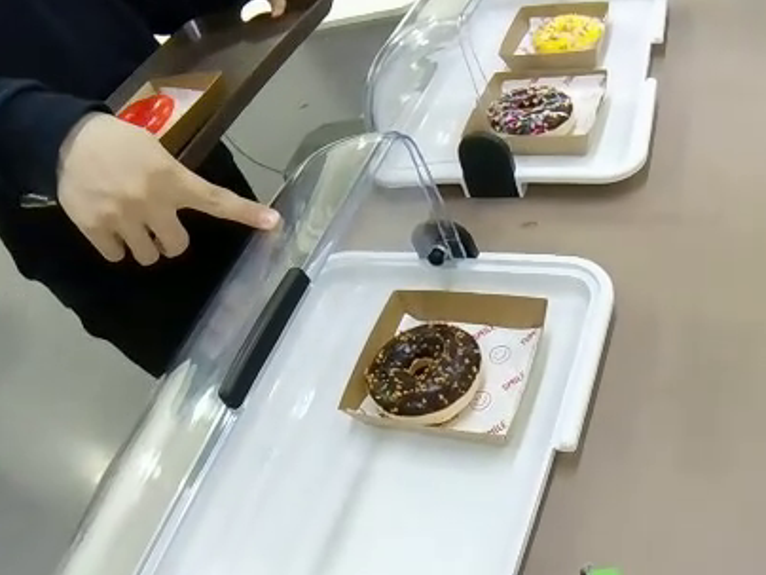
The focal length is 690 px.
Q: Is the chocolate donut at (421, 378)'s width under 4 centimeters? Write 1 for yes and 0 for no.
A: 0
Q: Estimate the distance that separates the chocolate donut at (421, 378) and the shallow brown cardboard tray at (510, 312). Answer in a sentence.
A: My estimate is 10.1 centimeters.
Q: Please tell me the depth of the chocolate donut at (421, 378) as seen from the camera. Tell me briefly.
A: About 52.1 centimeters.
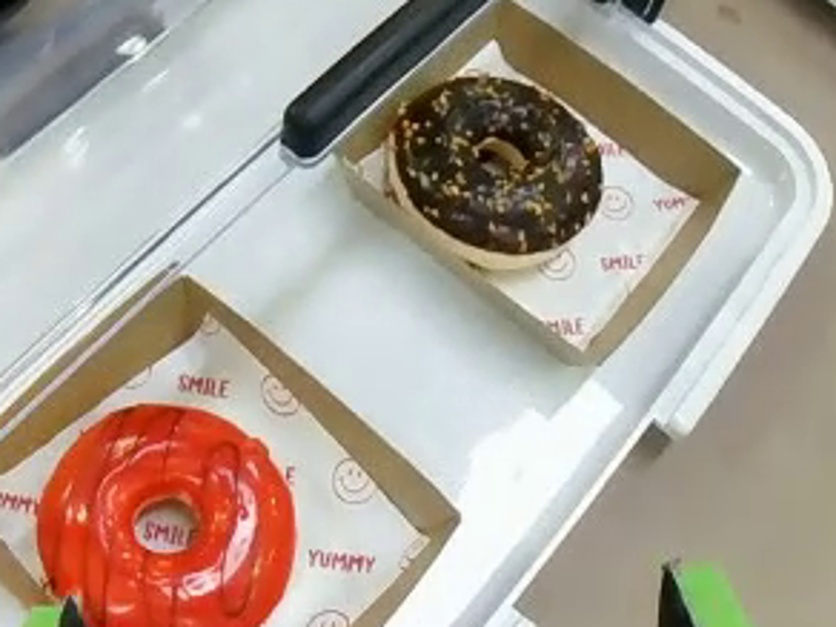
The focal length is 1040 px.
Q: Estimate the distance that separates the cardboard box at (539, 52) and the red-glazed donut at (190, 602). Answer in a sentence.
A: My estimate is 30.1 centimeters.
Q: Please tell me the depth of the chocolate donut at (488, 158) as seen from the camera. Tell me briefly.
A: About 45.3 centimeters.
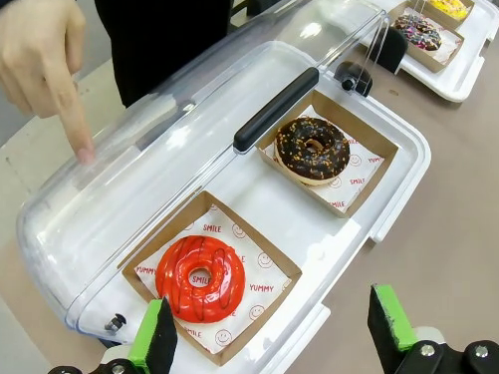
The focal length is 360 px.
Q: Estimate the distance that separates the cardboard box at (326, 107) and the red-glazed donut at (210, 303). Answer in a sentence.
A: My estimate is 30.0 centimeters.
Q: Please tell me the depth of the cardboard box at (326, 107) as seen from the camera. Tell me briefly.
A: About 48.3 centimeters.
